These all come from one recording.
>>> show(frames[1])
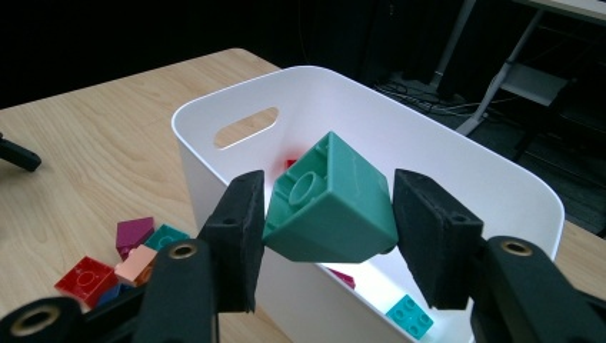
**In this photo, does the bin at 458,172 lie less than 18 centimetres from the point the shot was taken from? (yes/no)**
no

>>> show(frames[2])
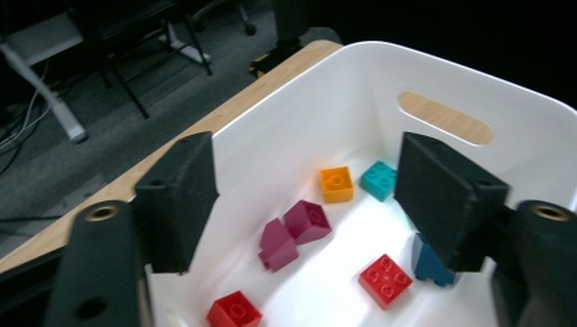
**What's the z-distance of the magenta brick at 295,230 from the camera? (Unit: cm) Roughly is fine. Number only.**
28

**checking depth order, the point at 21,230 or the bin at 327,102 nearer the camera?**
bin at 327,102

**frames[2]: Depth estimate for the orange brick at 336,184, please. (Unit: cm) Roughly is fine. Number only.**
31

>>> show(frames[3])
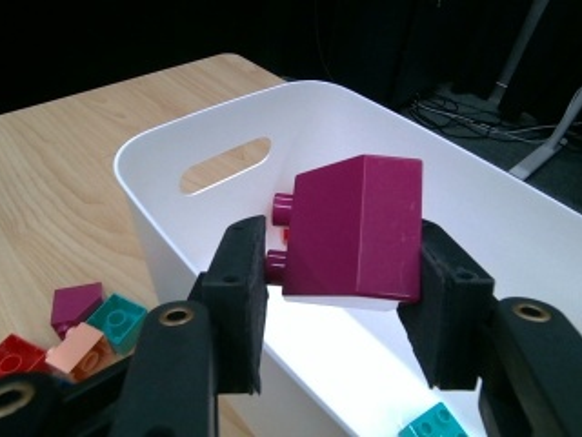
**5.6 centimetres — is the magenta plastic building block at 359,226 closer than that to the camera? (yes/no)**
no

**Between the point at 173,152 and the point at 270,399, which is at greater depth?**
point at 173,152

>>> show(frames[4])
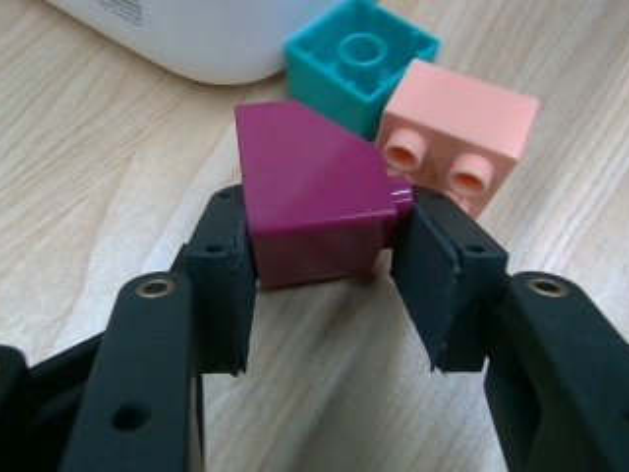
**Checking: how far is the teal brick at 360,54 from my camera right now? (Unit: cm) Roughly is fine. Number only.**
13

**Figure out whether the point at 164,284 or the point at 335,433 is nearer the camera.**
point at 164,284

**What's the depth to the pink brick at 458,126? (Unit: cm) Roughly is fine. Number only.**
10

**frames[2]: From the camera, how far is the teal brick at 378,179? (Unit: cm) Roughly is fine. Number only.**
31

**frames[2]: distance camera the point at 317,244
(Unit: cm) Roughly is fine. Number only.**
30

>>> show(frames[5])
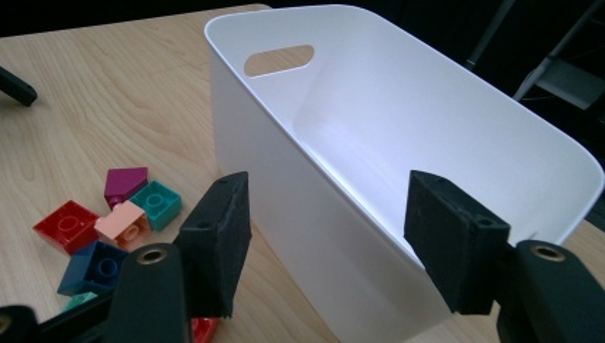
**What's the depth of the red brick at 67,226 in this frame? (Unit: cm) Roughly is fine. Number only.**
24

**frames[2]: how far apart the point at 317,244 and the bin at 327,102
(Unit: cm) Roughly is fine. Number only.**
14

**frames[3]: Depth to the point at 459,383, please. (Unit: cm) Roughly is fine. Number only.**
8

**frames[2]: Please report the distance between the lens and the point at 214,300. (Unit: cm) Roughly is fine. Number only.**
27

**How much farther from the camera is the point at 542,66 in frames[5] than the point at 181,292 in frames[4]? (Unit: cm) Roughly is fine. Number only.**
148

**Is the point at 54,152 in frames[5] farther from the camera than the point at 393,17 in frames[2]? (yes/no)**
no

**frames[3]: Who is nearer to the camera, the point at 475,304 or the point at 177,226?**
point at 475,304

